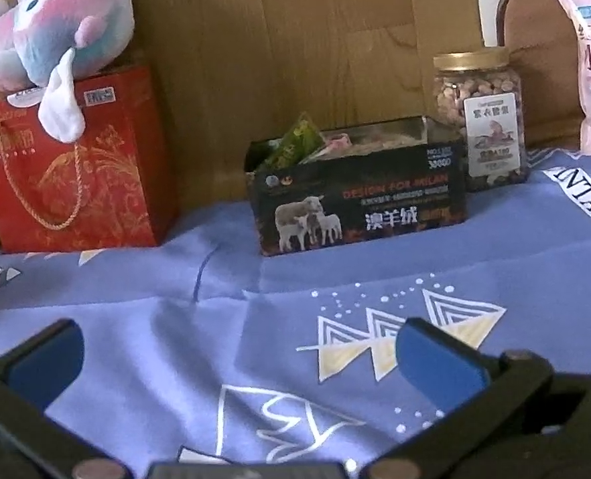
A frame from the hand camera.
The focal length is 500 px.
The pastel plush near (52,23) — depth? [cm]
about 40.6 centimeters
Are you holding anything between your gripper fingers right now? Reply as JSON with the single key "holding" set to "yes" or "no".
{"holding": "no"}
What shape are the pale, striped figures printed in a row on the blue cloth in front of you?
Triangular
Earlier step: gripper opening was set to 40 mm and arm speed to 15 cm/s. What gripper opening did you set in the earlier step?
The gripper opening was set to 40 mm.
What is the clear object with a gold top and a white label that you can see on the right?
It is a jar filled with small pinkish-beige pieces.
